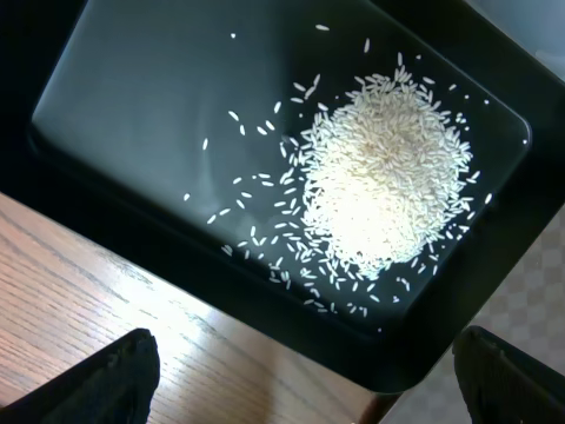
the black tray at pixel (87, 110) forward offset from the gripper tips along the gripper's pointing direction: 0.138 meters.
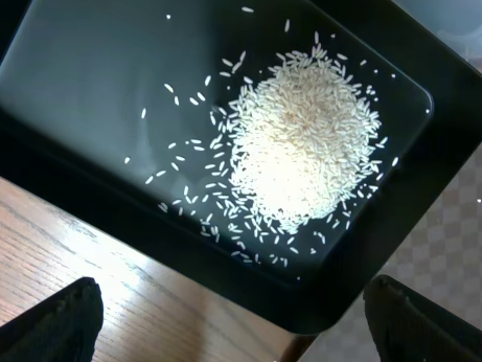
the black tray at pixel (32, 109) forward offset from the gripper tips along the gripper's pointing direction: 0.134 meters.
